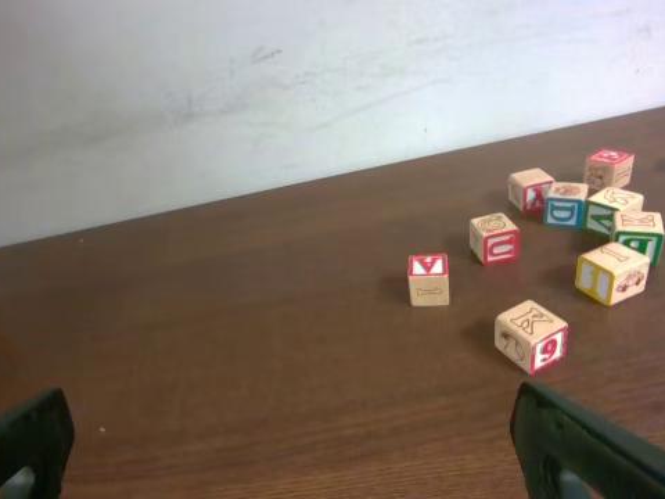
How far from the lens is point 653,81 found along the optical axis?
1.972 feet

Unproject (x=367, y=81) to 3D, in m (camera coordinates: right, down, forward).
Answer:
(0.043, -0.211, 0.569)

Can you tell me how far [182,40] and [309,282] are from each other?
1.104ft

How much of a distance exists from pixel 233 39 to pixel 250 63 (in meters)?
0.03

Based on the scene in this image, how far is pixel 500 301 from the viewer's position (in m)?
0.36

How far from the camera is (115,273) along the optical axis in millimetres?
507

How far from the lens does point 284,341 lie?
36.3 cm

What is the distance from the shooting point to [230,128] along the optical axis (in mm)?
583

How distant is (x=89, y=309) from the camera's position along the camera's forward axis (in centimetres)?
45.2

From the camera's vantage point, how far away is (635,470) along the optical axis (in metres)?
0.07

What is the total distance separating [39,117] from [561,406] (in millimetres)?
663

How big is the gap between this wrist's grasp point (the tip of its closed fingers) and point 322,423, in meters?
0.21

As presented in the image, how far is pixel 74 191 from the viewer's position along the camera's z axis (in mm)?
610

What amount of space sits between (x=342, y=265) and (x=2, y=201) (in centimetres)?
52.2

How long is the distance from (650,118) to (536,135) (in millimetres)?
131

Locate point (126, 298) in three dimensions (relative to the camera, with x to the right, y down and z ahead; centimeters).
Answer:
(-21.7, 5.2, 45.7)

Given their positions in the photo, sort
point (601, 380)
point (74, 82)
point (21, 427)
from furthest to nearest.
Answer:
point (74, 82), point (601, 380), point (21, 427)

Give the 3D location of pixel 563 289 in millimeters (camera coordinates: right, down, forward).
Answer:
(176, 30, 360)

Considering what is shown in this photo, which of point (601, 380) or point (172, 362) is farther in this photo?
point (172, 362)

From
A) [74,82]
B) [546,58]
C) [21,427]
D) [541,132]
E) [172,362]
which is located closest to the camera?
[21,427]

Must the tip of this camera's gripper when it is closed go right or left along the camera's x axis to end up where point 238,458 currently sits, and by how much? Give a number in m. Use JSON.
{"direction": "left", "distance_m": 0.050}

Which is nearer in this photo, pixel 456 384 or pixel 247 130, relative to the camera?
pixel 456 384

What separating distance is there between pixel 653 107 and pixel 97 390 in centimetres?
73.0

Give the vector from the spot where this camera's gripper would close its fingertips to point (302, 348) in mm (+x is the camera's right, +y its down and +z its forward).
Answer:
(-15, 44, 257)

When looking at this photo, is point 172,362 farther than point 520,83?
No

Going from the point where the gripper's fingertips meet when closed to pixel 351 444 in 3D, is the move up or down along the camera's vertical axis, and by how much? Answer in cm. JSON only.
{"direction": "down", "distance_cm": 8.5}

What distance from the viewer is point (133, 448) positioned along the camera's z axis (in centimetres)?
29.6
